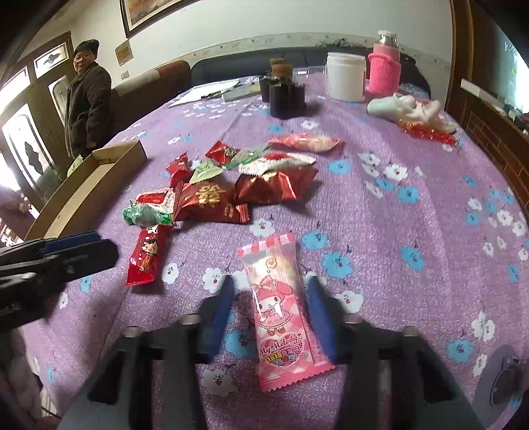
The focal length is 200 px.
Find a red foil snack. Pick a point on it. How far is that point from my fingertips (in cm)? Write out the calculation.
Where the fingertips would meet: at (271, 283), depth ≈ 12.9 cm
Red foil snack: at (285, 184), depth ≈ 15.4 cm
Forward = object depth − fingertip depth = 15.4 − 12.9 = 2.5 cm
Right of the fingertips ≈ 1.1 cm
Down from the fingertips ≈ -6.9 cm
Straight-line distance = √(forward² + right² + down²) = √(2.5² + 1.1² + (-6.9)²) = 7.4 cm
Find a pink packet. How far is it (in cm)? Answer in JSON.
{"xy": [289, 350], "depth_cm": 9.1}
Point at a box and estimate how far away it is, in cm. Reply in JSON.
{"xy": [122, 158], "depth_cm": 21.8}
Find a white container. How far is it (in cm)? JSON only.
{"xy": [346, 69], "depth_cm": 27.8}
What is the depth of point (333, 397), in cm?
7.8
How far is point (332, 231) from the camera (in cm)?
14.9
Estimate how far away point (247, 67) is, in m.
1.119
